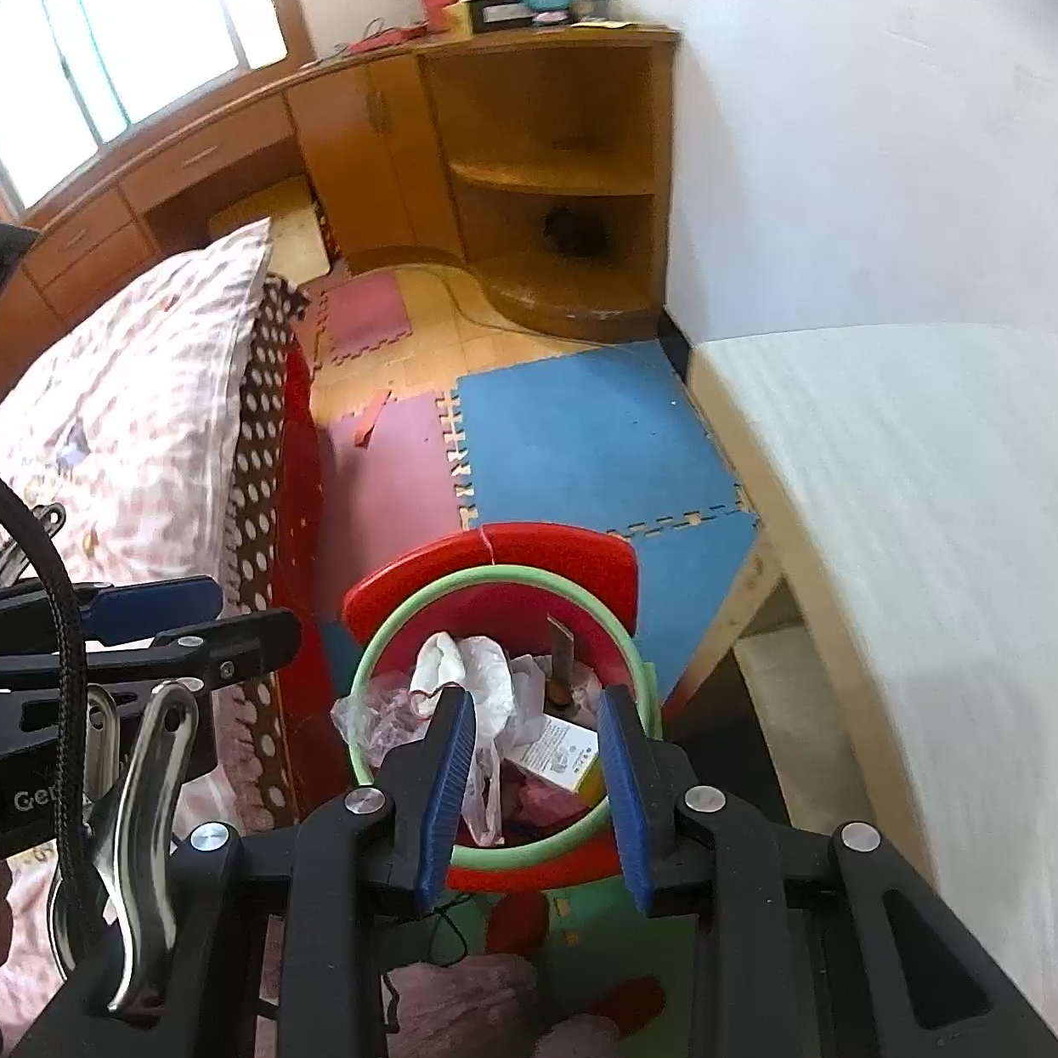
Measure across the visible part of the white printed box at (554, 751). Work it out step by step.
Physical span ≈ 5.3 cm
Opposite edges: (540, 778), (570, 722)
Apparent span = √((570 - 540)² + (778 - 722)²) = 64 px
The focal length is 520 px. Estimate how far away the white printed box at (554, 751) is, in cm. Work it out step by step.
Depth = focal length · physical span / apparent span = 520 · 5.3 / 64 = 43.1 cm
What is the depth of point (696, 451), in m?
1.106
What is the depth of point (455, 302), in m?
1.435
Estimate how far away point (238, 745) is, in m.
0.472
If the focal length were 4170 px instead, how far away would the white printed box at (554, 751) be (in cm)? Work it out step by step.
Depth = focal length · physical span / apparent span = 4170 · 5.3 / 64 = 345.3 cm
